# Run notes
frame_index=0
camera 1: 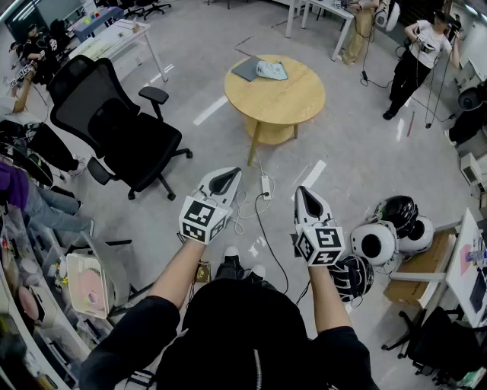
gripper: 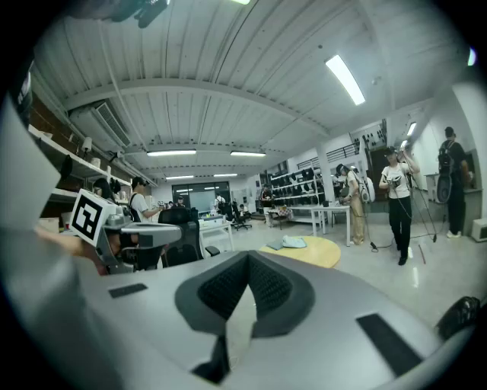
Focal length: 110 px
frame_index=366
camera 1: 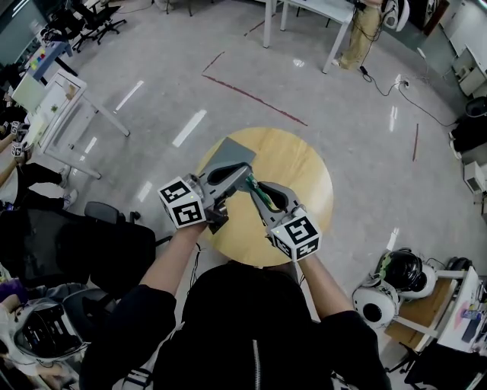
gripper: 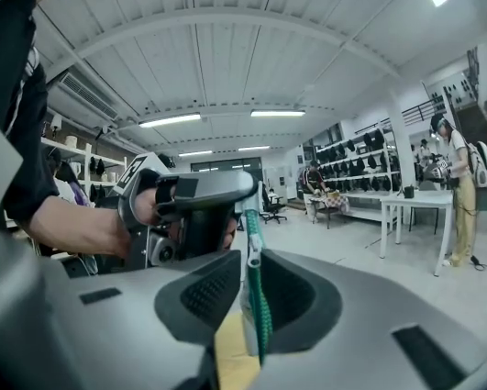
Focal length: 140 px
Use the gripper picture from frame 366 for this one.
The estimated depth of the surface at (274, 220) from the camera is four hundred eleven centimetres.
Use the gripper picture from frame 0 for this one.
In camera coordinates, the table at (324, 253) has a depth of sixty-five centimetres.
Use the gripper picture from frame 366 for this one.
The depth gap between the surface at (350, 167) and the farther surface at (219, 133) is one hundred sixty centimetres.
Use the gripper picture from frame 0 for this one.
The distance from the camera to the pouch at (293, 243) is eighty-three centimetres.
